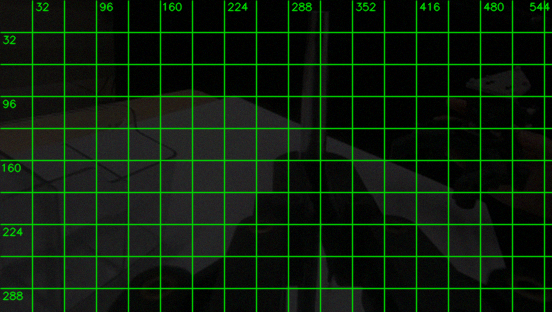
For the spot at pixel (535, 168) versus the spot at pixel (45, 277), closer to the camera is the spot at pixel (45, 277).
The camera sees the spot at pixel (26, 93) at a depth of 1.526 m.
